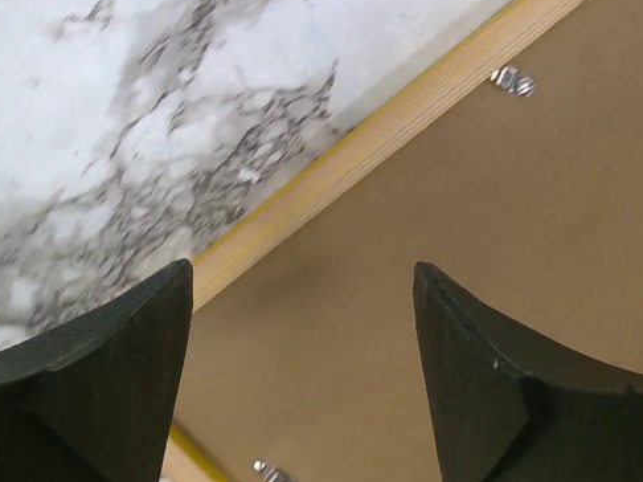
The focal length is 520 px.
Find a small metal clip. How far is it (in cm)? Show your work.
Pixel: (508, 77)
Edges: (496, 71), (533, 91)
Span in the image = √((533 - 496)² + (91 - 71)²) = 42 px
True span ≈ 1.7 cm
Distance = focal length × true span / span in the image = 520 × 1.7 / 42 = 21.0 cm
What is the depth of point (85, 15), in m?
0.20
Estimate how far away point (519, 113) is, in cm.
20.7
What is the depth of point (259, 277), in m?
0.22
